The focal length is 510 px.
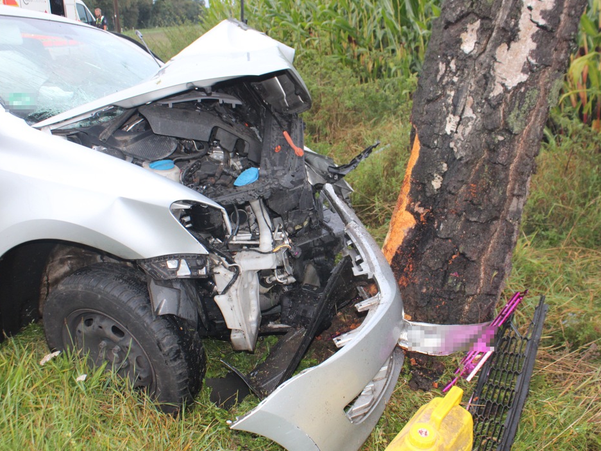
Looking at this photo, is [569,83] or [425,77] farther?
[569,83]

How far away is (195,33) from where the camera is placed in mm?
9968

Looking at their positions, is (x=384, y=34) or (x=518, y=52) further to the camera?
(x=384, y=34)

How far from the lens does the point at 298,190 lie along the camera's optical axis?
7.90ft

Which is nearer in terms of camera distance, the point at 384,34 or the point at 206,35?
the point at 206,35

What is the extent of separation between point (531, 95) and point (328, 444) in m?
1.66

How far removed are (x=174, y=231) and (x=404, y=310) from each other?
1.27 m

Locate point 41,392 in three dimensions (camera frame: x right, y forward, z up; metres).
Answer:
(-1.11, 2.21, -0.71)

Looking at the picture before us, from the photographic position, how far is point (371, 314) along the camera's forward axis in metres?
2.15

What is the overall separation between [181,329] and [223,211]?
0.52 metres

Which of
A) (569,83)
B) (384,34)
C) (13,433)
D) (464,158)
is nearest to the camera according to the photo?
(13,433)

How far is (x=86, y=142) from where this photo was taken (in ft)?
7.51

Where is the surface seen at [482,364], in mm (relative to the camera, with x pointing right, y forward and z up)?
(910, 2528, -692)

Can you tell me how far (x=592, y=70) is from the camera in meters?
4.22

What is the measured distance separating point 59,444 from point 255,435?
796 mm

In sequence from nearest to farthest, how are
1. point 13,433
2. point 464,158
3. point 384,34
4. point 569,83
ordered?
point 13,433
point 464,158
point 569,83
point 384,34

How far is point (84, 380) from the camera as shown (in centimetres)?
222

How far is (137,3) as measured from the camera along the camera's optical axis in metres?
20.0

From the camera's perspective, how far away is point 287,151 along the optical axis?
97.8 inches

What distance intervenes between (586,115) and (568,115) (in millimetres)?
163

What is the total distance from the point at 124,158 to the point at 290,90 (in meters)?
0.85

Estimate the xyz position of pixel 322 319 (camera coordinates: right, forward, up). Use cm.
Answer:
(9, 220, -40)

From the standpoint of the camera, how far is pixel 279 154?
2.47 metres
